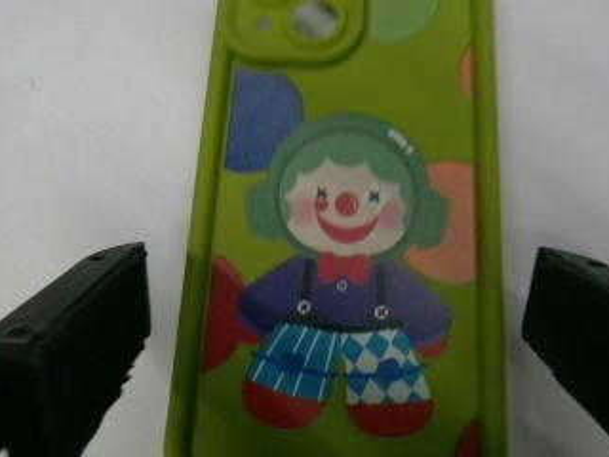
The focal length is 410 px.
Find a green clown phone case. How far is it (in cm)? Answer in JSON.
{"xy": [337, 358], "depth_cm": 9.5}
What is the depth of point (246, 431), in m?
0.094
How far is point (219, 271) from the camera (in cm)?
10.1
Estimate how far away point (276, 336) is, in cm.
9.7
